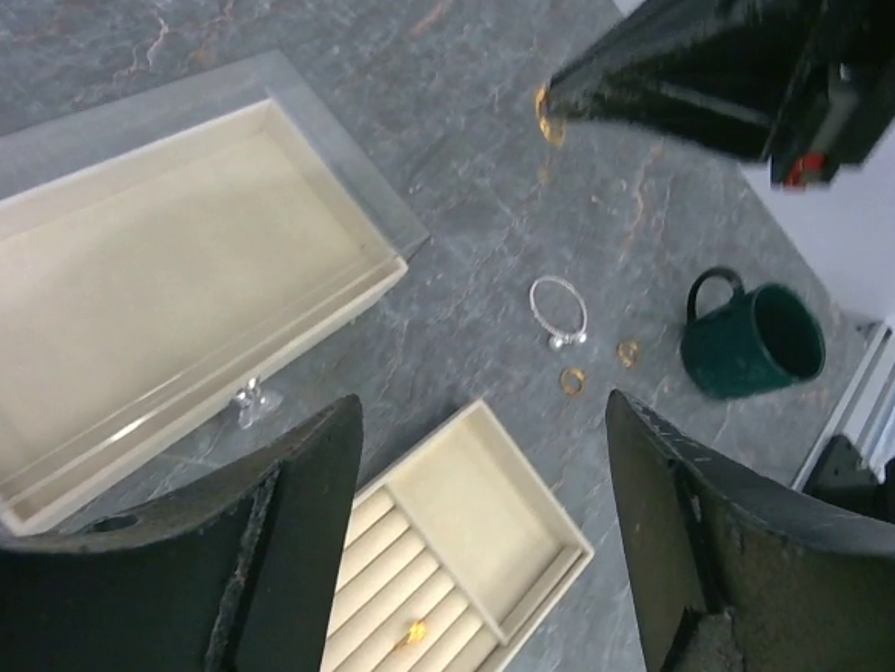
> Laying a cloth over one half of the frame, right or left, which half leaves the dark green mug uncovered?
left
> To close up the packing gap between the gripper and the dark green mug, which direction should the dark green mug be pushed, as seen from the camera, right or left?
left
